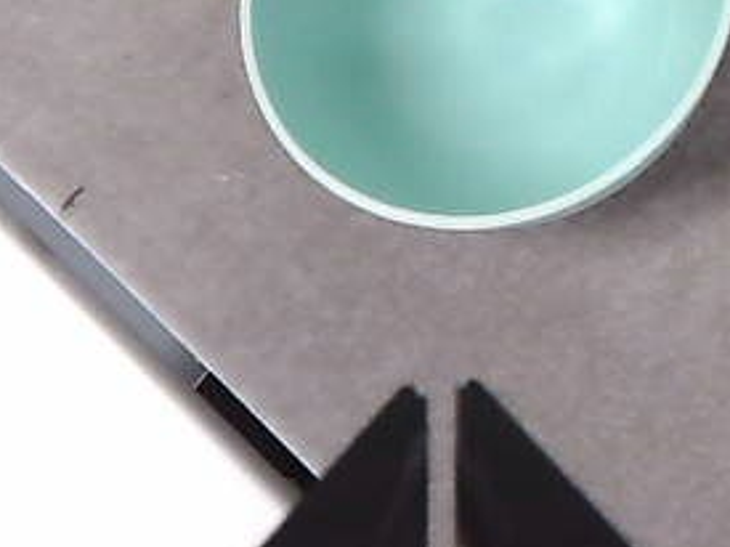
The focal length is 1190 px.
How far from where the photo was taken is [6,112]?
37.5cm

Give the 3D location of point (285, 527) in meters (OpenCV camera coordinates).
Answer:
(-0.006, 0.019, 0.096)

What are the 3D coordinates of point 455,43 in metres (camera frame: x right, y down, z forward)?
(0.025, -0.064, 0.328)

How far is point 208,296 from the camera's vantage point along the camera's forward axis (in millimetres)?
342

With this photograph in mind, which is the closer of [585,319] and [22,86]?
[585,319]

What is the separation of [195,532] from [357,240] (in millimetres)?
88

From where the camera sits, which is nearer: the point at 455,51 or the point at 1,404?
the point at 455,51

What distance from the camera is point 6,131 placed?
1.227 ft

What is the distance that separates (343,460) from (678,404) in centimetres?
20.4

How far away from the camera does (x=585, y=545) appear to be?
90 mm

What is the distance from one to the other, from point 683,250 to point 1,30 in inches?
8.83

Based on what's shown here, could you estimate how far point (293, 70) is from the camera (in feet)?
1.000

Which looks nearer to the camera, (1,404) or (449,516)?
(449,516)

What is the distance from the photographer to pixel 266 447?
13.04 inches

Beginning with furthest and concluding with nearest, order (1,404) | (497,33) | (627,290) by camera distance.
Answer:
(1,404) → (497,33) → (627,290)

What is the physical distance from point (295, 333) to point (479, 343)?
51 millimetres

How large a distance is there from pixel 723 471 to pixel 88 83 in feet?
0.706

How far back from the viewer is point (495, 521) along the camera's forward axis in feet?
0.309

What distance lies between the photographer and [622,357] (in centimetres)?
30.1

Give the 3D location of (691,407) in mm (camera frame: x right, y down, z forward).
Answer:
(80, 33, 293)

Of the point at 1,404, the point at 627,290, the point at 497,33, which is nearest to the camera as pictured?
the point at 627,290

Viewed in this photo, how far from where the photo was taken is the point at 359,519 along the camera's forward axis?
0.095 m

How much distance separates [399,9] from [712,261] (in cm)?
11.0
